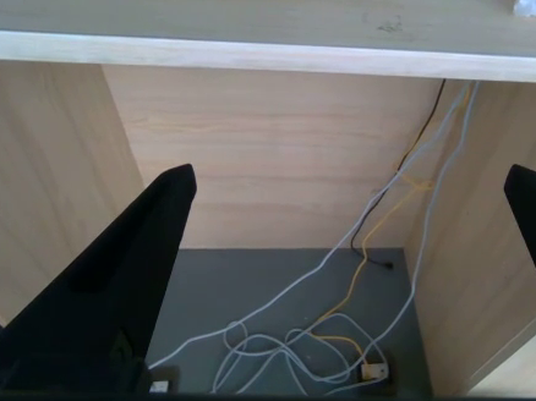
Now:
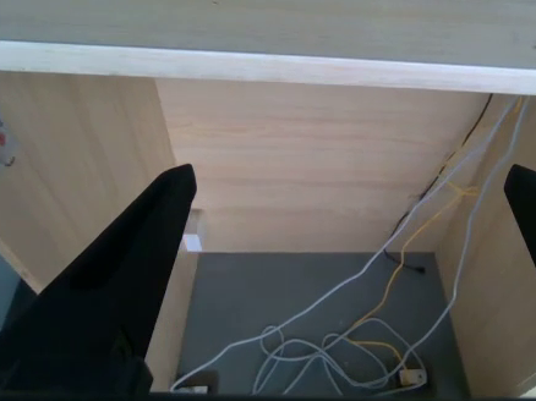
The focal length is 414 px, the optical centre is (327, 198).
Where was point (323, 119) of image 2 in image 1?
[277, 113]
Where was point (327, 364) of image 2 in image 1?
[289, 359]
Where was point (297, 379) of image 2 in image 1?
[259, 374]
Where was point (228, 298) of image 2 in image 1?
[193, 294]
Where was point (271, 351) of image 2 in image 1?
[233, 346]
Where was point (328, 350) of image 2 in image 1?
[291, 345]
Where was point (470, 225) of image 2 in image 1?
[431, 220]
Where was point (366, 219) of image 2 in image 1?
[330, 214]
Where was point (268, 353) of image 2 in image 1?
[230, 348]
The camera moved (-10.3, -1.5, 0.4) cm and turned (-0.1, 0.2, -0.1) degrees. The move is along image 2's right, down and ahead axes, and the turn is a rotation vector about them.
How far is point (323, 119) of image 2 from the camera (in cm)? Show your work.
Match in image 1: (277, 113)
Lens distortion: small
Without the rotation = (277, 113) rotated by (0.1, -0.2, 0.1) degrees = (276, 112)
Disparity in x = 276 - 323 = -47 px
Pixels from centre = 276 - 327 = -51 px
Depth = (focal length * move right - pixels from centre * move ahead) / disparity = (414 * (-10.3) - (-51) * 0.4) / (-47) = (-4264.2 - (-20.4)) / (-47) = -4243.8 / (-47) = 90.3 cm
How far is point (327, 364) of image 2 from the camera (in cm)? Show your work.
Match in image 1: (289, 359)
Lens distortion: small
Without the rotation = (289, 359) rotated by (0.1, -0.2, 0.1) degrees = (287, 358)
Disparity in x = 287 - 327 = -40 px
Pixels from centre = 287 - 327 = -40 px
Depth = (focal length * move right - pixels from centre * move ahead) / disparity = (414 * (-10.3) - (-40) * 0.4) / (-40) = (-4264.2 - (-16)) / (-40) = -4248.2 / (-40) = 106.2 cm
